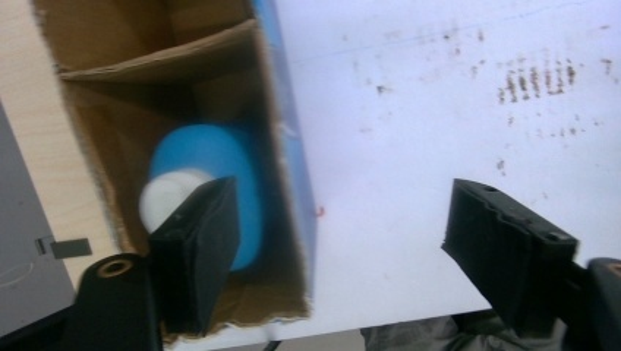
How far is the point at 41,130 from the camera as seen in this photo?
0.333 m

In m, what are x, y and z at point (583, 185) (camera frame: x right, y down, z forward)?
(0.279, 0.009, 0.323)

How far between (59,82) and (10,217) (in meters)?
1.227

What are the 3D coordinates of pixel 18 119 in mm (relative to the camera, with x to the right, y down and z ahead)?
(-307, -60, 331)

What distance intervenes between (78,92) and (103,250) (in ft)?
0.901

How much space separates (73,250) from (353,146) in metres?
0.339

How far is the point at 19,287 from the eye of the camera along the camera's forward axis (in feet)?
3.496

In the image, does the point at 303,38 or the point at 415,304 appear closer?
the point at 303,38

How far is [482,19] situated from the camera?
291mm

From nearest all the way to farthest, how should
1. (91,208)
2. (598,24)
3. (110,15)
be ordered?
(110,15), (598,24), (91,208)

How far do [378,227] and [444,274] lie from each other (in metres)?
0.092

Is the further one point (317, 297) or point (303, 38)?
point (317, 297)

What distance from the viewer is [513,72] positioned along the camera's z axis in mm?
300

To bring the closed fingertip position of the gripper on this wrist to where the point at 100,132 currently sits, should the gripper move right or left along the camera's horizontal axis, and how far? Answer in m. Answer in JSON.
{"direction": "left", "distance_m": 0.119}

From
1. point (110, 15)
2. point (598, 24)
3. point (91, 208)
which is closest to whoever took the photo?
point (110, 15)

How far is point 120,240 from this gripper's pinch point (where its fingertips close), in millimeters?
128

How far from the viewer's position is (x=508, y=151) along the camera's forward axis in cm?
31.6

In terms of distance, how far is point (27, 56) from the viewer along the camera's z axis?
0.315 m

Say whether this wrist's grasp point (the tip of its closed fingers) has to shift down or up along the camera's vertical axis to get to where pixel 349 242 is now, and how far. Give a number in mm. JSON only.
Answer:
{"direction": "down", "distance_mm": 63}

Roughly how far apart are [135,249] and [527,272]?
180 mm

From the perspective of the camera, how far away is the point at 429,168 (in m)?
0.321

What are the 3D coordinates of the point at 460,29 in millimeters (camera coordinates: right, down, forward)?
(139, -136, 293)

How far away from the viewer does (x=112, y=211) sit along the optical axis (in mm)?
166

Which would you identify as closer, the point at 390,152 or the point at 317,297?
the point at 390,152

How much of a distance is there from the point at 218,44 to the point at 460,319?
589 millimetres

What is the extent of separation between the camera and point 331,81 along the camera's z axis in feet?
0.998

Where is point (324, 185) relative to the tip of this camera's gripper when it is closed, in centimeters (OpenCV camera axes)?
(0.4, 0.2, 21.3)
